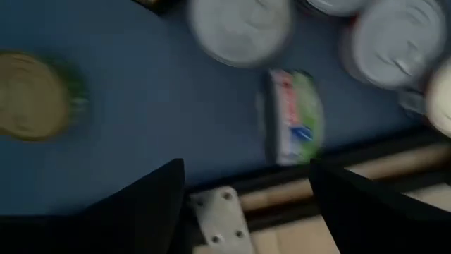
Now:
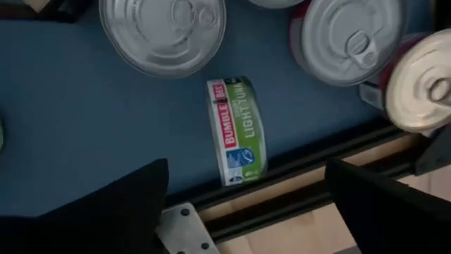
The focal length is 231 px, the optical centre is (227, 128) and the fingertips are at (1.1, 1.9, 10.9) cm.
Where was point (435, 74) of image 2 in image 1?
out of view
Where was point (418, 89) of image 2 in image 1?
out of view
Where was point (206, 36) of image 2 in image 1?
[274, 31]
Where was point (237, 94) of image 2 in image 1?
[299, 80]
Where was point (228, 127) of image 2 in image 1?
[291, 105]
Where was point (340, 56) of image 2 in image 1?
[384, 61]
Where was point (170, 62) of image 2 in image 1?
[240, 50]
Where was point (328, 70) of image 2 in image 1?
[374, 73]
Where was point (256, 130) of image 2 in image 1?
[315, 111]
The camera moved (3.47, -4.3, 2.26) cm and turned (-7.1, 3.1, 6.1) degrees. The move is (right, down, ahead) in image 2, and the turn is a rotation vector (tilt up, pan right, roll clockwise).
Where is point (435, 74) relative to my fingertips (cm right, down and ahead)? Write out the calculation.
In image 1: out of view, so can't triangulate
Depth by eye ≈ 17.6 cm
Right of the camera ≈ 16.1 cm
Down from the camera ≈ -4.2 cm
From the fingertips = (right, down, depth) - fingertips = (16.1, -4.2, 17.6) - (1.1, 1.9, 10.9) = (15.0, -6.1, 6.7) cm
If I closed now, would that point be between the fingertips? no
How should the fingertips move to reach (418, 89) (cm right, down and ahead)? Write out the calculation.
In image 1: out of view, so can't triangulate
Depth by eye ≈ 18.0 cm
Right of the camera ≈ 15.1 cm
Down from the camera ≈ -3.1 cm
From the fingertips = (right, down, depth) - fingertips = (15.1, -3.1, 18.0) - (1.1, 1.9, 10.9) = (14.0, -5.0, 7.1) cm
If I closed now, would that point be between the fingertips? no
